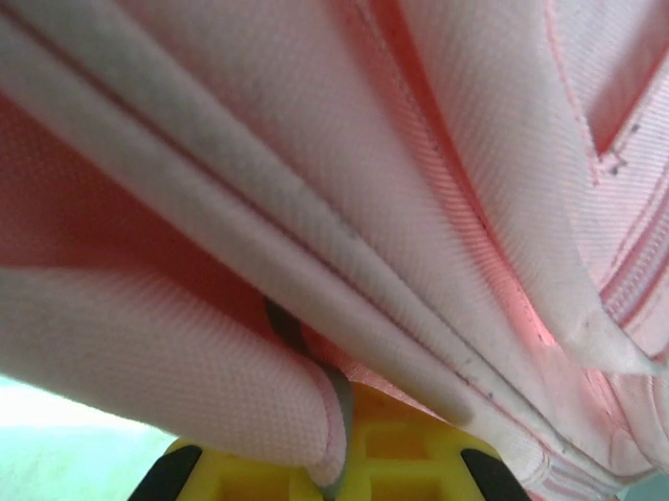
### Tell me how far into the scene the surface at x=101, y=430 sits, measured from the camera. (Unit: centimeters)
12.6 centimeters

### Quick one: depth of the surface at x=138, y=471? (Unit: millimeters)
136 millimeters

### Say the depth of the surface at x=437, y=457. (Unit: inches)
2.4 inches

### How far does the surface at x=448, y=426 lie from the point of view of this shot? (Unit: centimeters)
7.0 centimeters

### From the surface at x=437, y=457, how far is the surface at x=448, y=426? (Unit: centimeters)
1.0 centimeters

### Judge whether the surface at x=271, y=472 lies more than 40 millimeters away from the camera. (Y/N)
Y

